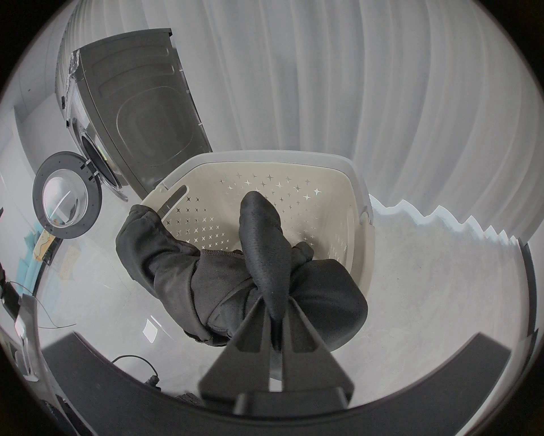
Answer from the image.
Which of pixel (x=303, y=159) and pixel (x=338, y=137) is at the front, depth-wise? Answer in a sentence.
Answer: Pixel (x=303, y=159) is the nearer one.
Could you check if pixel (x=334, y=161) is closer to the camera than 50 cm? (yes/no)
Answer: yes
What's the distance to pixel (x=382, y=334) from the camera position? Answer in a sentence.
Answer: It's about 28.9 cm away.
